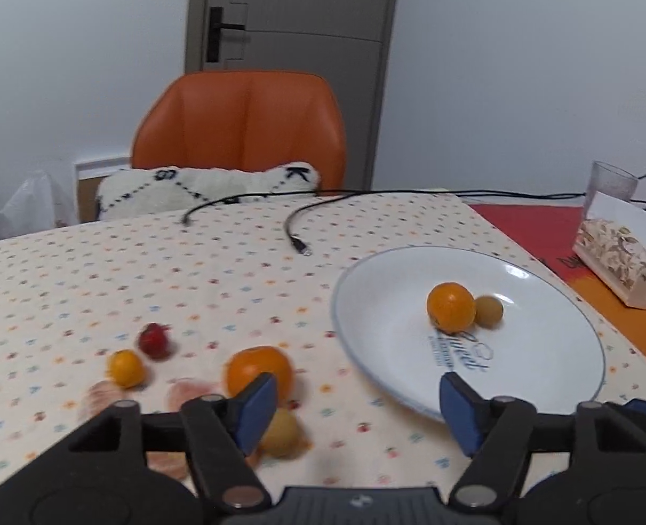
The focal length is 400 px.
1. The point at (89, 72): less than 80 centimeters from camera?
No.
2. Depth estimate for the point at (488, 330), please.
About 30.2 centimeters.
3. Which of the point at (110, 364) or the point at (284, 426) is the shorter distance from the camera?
The point at (284, 426).
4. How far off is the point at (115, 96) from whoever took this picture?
About 136.3 centimeters.
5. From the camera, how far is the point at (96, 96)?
About 132.6 centimeters.
